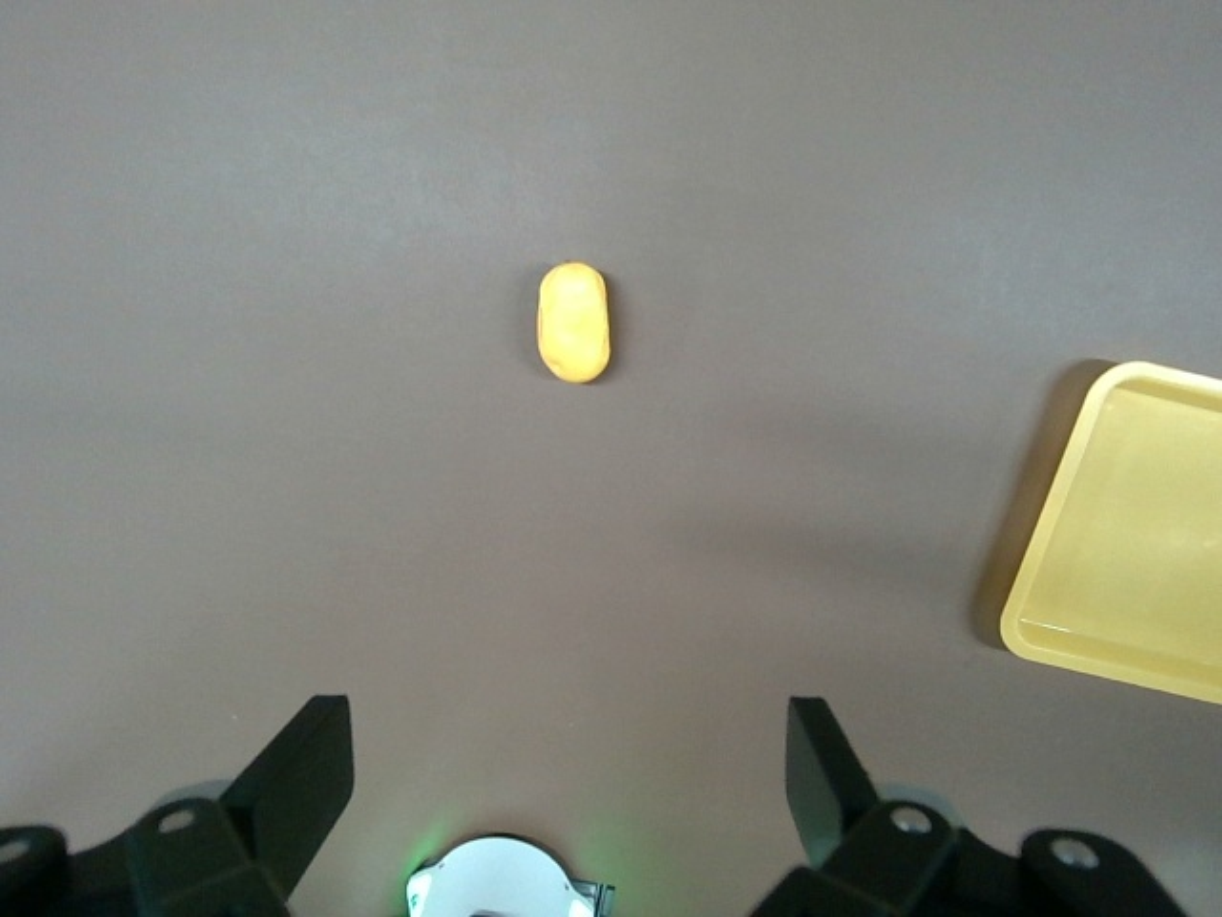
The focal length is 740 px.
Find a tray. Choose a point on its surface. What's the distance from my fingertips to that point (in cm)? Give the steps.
Where the fingertips would meet: at (570, 746), depth ≈ 16.4 cm
Tray: at (1117, 583), depth ≈ 63.6 cm
Forward = object depth - fingertip depth = 63.6 - 16.4 = 47.2 cm
Right of the fingertips ≈ 44.5 cm
Down from the fingertips ≈ 3.9 cm
Straight-line distance = √(forward² + right² + down²) = √(47.2² + 44.5² + 3.9²) = 65.0 cm
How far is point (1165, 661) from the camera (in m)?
0.648
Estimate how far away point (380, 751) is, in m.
0.706
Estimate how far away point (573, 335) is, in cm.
55.1
